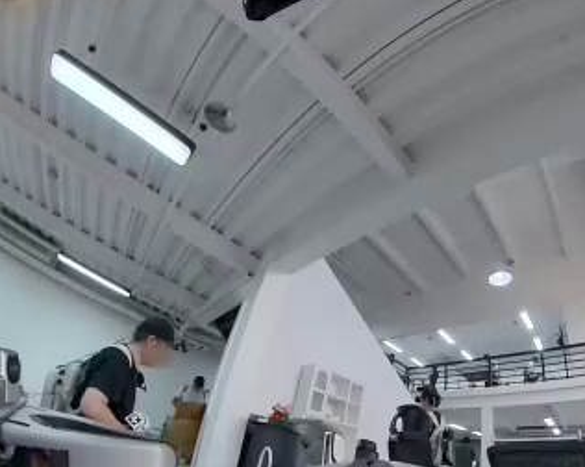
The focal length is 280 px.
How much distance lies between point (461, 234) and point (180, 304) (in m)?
5.66

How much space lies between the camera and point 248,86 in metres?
1.69

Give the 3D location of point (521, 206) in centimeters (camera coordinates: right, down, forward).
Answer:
(439.6, -85.0, 453.7)

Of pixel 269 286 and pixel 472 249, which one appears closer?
pixel 269 286

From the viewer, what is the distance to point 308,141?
1.93m

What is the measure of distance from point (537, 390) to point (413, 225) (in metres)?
4.32

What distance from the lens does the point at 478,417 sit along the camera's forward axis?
13.420 feet

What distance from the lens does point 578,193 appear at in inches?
145.38

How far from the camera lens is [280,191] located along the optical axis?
232.9 cm

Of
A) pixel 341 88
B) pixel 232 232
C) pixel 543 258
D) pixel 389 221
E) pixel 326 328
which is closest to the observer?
pixel 341 88

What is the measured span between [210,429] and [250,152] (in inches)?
78.47

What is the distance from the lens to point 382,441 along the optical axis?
3.16 metres

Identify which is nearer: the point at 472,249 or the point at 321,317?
the point at 321,317

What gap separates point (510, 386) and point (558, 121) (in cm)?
547.2

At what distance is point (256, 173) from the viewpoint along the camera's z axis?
2251mm

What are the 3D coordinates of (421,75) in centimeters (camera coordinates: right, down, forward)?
(61.1, -88.1, 138.9)

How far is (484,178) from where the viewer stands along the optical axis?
1.36m

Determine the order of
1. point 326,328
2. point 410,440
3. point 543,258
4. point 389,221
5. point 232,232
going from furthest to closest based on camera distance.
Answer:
point 543,258 → point 326,328 → point 232,232 → point 389,221 → point 410,440

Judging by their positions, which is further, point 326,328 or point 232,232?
point 326,328

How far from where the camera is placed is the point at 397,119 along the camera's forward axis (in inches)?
63.54

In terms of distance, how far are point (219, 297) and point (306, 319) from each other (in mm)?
1133

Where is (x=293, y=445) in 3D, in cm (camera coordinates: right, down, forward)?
(-7.2, 134.0, 149.7)

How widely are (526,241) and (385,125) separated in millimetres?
5602
